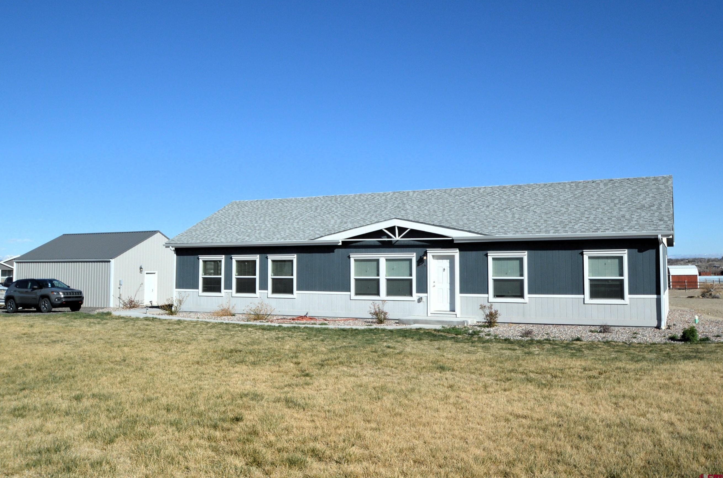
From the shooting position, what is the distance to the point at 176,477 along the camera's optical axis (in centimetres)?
536

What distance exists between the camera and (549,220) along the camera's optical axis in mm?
19761

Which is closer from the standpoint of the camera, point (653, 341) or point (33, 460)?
point (33, 460)

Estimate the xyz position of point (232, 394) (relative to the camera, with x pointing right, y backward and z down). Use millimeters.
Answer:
(-1927, -8715, 2320)

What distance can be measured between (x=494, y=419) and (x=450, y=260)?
43.7ft

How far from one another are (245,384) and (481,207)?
14960 mm

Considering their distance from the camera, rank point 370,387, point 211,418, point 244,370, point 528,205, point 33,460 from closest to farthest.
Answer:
point 33,460 < point 211,418 < point 370,387 < point 244,370 < point 528,205

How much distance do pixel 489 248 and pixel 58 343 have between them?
13.2 metres

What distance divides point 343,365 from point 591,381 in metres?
4.44

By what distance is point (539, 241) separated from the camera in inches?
750

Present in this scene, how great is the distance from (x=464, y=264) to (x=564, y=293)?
11.0 feet

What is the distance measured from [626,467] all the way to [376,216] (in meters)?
18.6

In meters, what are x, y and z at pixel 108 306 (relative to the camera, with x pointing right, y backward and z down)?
(-13.73, -31.64, 3.67)

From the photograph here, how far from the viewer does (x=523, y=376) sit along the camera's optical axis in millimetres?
9866

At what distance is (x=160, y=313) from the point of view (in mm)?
23782

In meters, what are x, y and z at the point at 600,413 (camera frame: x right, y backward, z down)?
(3.02, -7.34, 2.21)

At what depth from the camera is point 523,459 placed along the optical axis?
5681 mm

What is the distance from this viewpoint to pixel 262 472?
546 cm

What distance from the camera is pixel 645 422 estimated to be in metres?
6.91

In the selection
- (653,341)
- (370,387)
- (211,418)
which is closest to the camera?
(211,418)

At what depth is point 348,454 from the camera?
587 centimetres

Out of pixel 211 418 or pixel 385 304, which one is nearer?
pixel 211 418

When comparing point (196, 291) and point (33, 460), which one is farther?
point (196, 291)
